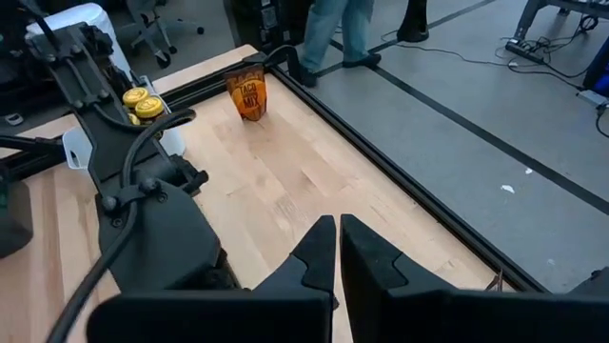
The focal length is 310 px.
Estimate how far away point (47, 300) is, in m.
0.46
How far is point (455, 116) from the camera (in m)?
1.85
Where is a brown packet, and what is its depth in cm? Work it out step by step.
Location: (245, 85)
Edges: (242, 68), (255, 120)
Span in the image = sqrt((255 - 242)^2 + (120 - 68)^2) = 54 px
Physical span: about 11.5 cm
Depth = focal length * physical span / span in the image = 310 * 11.5 / 54 = 66.0 cm
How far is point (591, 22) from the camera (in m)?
2.30
